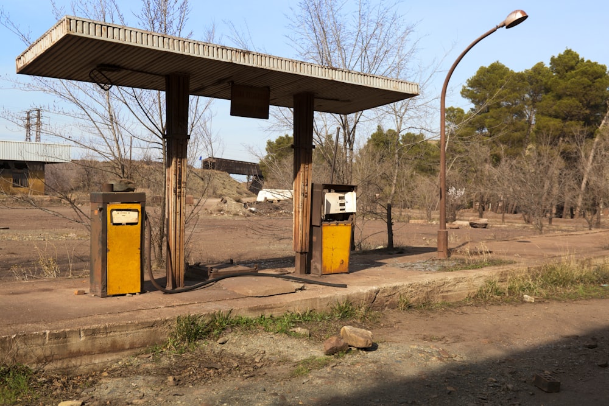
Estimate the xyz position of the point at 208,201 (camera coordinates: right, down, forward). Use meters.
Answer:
(-8.11, -0.10, 45.09)

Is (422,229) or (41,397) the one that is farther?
(422,229)

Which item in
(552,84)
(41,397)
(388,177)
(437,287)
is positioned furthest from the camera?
(552,84)

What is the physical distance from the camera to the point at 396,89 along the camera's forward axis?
9.02 metres

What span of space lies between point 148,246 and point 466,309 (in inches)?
200

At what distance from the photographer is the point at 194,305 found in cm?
636

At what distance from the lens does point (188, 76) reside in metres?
7.61

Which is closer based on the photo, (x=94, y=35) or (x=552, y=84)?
(x=94, y=35)

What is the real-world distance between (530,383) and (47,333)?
4686mm

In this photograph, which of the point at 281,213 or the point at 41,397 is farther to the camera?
the point at 281,213

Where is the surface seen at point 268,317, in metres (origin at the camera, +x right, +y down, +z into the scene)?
(-0.44, 1.43, 6.64)

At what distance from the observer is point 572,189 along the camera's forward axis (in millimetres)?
31500

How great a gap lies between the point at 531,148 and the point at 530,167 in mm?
10347

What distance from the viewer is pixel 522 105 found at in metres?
41.7

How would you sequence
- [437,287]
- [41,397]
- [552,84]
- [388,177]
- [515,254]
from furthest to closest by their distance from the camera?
[552,84] → [388,177] → [515,254] → [437,287] → [41,397]

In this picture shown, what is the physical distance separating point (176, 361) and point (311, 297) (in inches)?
87.6

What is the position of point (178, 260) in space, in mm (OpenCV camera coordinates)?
(-1759, 797, 7422)

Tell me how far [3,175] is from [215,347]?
42.3 metres

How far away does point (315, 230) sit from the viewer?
9.02m

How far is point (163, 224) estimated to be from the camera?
9.87 m

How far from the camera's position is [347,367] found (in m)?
5.52

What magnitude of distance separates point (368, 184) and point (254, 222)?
17.0 meters

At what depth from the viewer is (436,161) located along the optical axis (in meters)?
42.1
